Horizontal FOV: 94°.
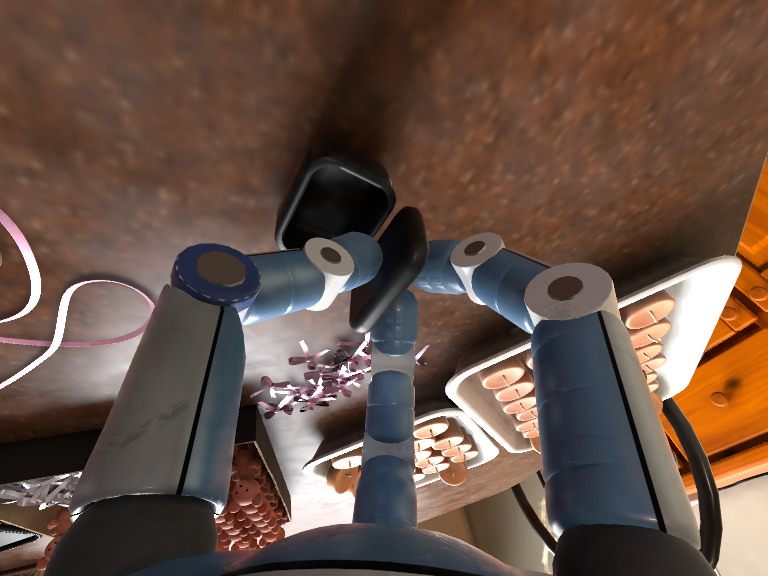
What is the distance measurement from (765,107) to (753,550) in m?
1.396

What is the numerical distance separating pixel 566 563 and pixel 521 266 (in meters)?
0.061

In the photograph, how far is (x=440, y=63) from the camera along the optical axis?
12.6 cm

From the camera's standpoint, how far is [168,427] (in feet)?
0.169

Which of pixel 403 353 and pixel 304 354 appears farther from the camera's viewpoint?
pixel 304 354

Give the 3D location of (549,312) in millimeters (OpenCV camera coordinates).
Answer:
(35, 5, 75)

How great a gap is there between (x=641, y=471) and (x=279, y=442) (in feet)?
1.095

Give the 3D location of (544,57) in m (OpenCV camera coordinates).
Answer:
(0.059, -0.085, 0.132)

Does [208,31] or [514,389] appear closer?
[208,31]

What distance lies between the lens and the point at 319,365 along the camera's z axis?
9.79 inches

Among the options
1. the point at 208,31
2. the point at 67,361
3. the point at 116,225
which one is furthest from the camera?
the point at 67,361

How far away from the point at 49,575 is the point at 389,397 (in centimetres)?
9.5

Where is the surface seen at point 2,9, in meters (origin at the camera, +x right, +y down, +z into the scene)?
(-0.100, -0.073, 0.093)

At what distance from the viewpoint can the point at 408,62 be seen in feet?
0.404

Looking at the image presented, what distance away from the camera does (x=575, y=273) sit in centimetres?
7.9

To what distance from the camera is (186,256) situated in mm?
75

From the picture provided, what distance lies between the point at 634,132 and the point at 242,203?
0.588 ft

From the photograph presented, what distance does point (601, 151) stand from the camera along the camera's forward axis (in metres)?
0.168

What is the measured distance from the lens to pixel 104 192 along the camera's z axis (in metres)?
0.133

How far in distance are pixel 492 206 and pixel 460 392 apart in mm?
161

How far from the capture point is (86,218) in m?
0.139

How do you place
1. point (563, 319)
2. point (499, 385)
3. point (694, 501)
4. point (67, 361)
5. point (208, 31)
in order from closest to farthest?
point (563, 319), point (208, 31), point (67, 361), point (499, 385), point (694, 501)
